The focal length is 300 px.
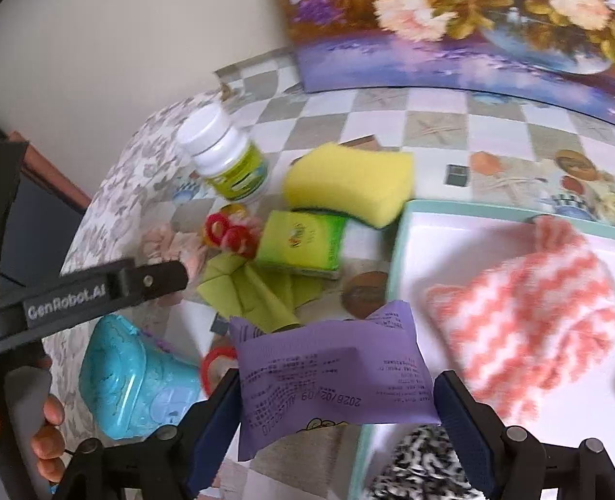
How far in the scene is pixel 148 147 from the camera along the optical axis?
50.1 cm

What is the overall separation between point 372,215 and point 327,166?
2.35 inches

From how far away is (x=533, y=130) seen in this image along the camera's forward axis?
225 mm

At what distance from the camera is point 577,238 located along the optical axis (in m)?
0.12

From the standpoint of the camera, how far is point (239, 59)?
453mm

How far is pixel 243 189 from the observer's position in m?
0.28

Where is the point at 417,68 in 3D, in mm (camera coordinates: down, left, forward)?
(-222, -121, 287)

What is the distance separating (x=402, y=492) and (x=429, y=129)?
30.9 cm

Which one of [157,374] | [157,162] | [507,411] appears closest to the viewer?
[507,411]

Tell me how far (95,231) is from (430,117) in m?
0.56

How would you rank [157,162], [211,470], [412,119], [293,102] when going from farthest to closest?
1. [157,162]
2. [293,102]
3. [412,119]
4. [211,470]

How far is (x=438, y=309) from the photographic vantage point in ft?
0.53

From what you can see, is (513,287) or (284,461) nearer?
(513,287)

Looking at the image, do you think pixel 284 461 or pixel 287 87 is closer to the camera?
pixel 284 461

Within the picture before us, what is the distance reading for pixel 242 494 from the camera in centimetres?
17.1

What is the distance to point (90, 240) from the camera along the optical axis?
444mm

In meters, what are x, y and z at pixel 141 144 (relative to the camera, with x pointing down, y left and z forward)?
(-0.233, 0.353, 0.531)

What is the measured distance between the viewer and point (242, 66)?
1.345 feet

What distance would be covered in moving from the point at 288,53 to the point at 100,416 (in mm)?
475

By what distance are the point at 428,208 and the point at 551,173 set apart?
141mm

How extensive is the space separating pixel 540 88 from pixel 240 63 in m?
0.42

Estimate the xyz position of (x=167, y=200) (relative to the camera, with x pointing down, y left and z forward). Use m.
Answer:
(-0.073, 0.193, 0.374)

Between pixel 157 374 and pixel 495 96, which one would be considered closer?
pixel 157 374
